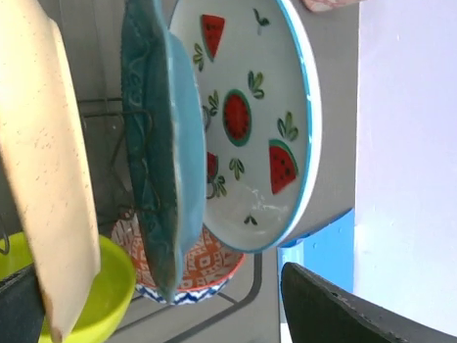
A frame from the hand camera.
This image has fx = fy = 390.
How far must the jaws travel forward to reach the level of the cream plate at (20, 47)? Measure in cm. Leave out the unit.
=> 4
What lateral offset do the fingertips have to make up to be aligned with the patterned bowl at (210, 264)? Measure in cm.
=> 4 right
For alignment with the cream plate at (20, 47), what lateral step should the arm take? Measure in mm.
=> 44 left
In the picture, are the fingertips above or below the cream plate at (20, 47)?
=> below
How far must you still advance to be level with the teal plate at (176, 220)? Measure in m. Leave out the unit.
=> 0.04
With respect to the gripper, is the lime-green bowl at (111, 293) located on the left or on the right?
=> left
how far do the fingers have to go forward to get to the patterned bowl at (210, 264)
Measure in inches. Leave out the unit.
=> 4
